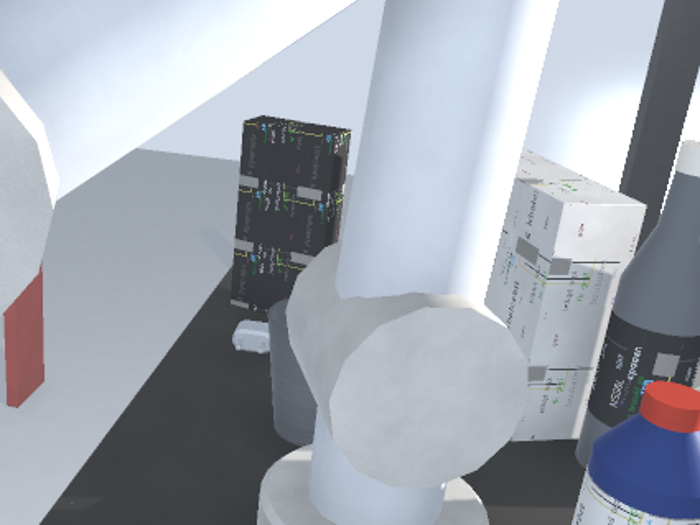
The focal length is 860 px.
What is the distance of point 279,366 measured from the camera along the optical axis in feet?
1.94

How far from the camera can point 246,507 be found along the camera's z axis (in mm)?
531

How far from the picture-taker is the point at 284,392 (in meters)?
0.60

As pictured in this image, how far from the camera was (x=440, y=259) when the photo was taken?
16.36 inches

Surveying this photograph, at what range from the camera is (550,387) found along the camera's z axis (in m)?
0.65

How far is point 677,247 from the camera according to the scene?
57.3cm

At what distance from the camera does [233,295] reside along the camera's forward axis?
83.0 cm

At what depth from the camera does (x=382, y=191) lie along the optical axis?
414 millimetres

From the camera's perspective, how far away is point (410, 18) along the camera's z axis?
1.287ft
